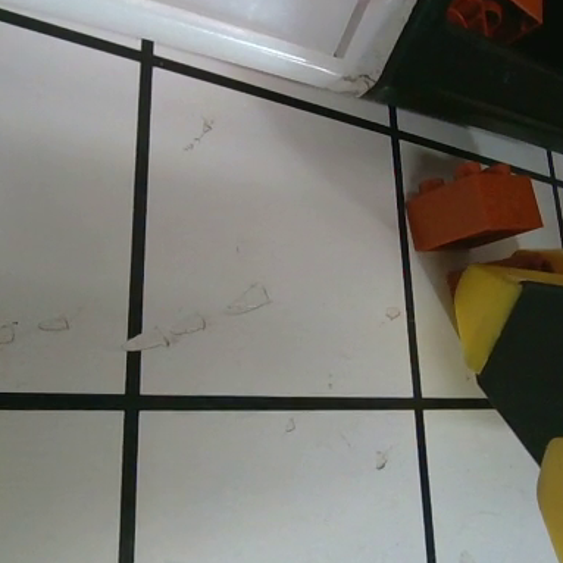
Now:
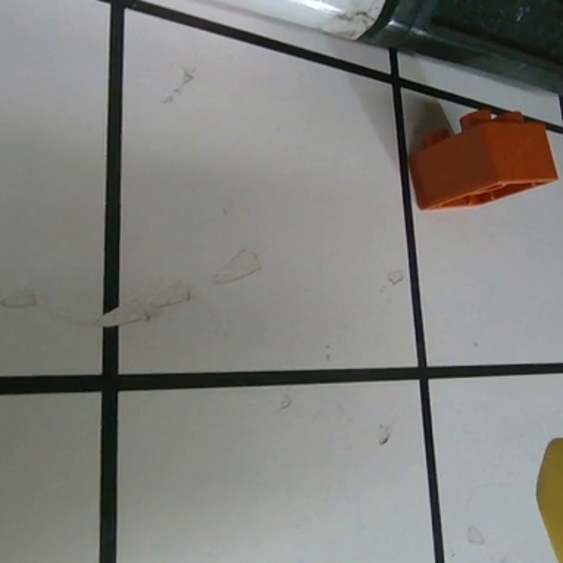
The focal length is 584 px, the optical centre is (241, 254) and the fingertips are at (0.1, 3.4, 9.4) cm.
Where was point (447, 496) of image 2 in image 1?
[441, 521]
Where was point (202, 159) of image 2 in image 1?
[218, 201]
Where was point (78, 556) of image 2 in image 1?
[99, 562]
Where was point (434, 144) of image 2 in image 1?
[429, 191]
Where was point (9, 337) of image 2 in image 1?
[44, 357]
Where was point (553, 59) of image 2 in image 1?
[537, 117]
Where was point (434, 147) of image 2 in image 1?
[429, 194]
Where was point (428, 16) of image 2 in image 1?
[423, 79]
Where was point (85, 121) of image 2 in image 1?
[116, 165]
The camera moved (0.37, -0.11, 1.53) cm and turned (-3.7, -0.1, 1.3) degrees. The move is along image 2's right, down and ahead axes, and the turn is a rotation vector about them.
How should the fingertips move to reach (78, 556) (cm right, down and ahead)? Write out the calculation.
In image 1: (99, 562)
Lens distortion: small
Without the rotation = (99, 562) rotated by (3.7, 0.1, -1.3) degrees = (111, 518)
Parallax in y = 518 − 556 = -38 px
Pixels from centre = 518 − 254 = 264 px
Depth = (focal length × move down − pixels from centre × move ahead) ÷ parallax = (584 × (-0.11) − 264 × 1.53) ÷ (-38) = (-64.24 − 403.92) ÷ (-38) = -468.16 ÷ (-38) = 12.3 cm
Right of the camera = (x − centre x) × depth ÷ focal length = (78 − 241) × 12.3 ÷ 584 = -3.4 cm
Down from the camera = (y − centre y) × depth ÷ focal length = (556 − 254) × 12.3 ÷ 584 = 6.4 cm
Offset = (right, down, depth) − fingertips = (-3.4, 6.4, 12.3) − (0.1, 3.4, 9.4) = (-3.5, 3.0, 2.9) cm
Between the fingers? no
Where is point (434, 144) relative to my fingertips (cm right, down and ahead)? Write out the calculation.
In image 1: (429, 191)
Lens distortion: small
Without the rotation = (429, 191) rotated by (3.7, 0.1, -1.3) degrees = (430, 148)
Parallax in x = 430 − 434 = -4 px, too small to triangulate
Depth ≈ 19.2 cm
Right of the camera = (x − centre x) × depth ÷ focal length = (434 − 241) × 19.2 ÷ 584 = 6.3 cm
Down from the camera = (y − centre y) × depth ÷ focal length = (144 − 254) × 19.2 ÷ 584 = -3.6 cm
Offset = (right, down, depth) − fingertips = (6.3, -3.6, 19.2) − (0.1, 3.4, 9.4) = (6.2, -7.0, 9.8) cm
Between the fingers? no
